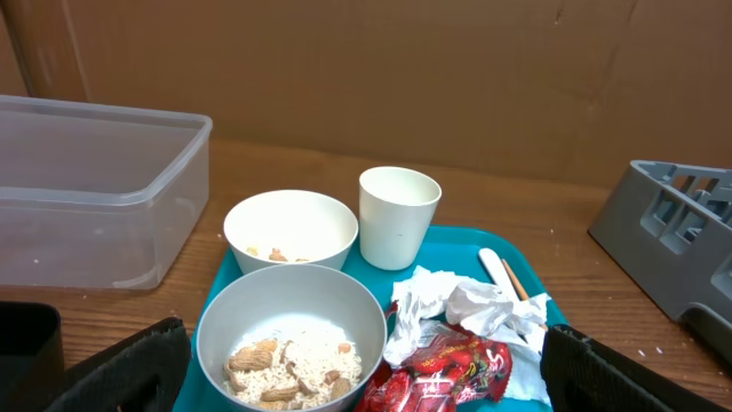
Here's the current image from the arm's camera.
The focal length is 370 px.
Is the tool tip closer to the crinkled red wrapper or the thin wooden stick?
crinkled red wrapper
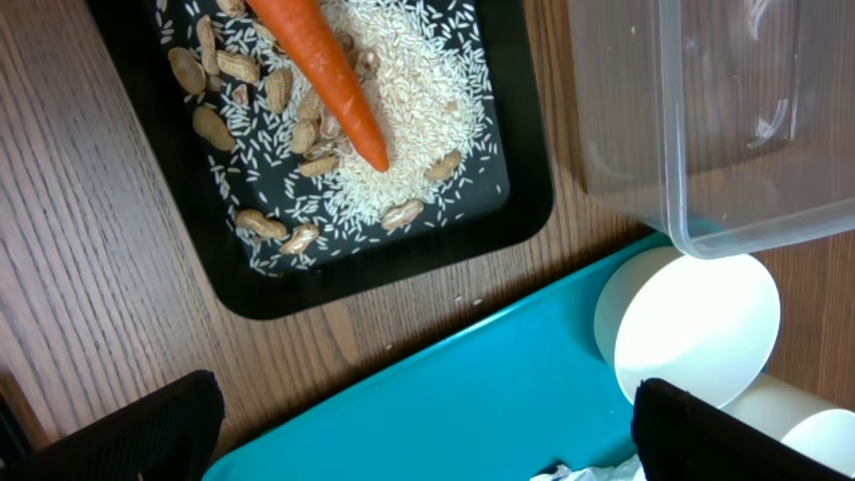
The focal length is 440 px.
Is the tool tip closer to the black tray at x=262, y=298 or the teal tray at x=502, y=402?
black tray
